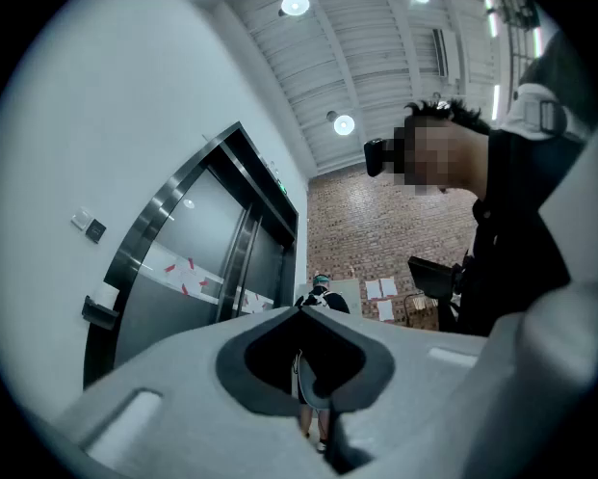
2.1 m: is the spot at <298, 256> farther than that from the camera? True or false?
true
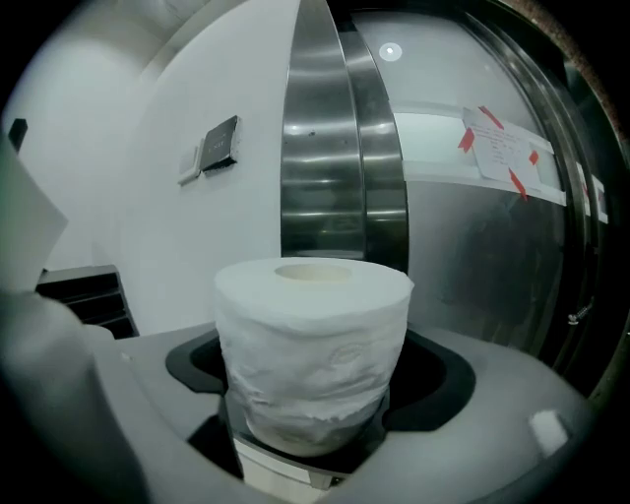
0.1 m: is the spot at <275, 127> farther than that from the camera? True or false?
true
